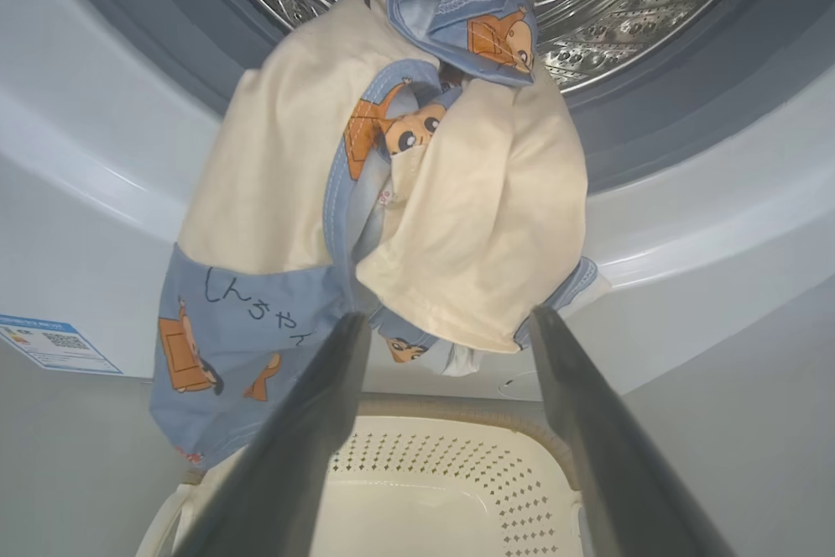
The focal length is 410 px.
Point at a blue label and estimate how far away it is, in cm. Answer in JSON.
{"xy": [47, 341], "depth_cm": 29.6}
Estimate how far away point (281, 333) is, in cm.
19.8
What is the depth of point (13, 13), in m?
0.14
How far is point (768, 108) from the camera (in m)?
0.19
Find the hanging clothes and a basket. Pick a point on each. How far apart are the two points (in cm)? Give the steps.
Hanging clothes: pixel (446, 205), depth ~ 18.6 cm
Basket: pixel (446, 474), depth ~ 36.6 cm
Offset in the image plane ~ 22.1 cm
Depth offset = 36.6 - 18.6 = 18.0 cm
Straight-line distance = sqrt(offset in the image plane**2 + depth offset**2) = sqrt(22.1**2 + 18.0**2) = 28.5 cm
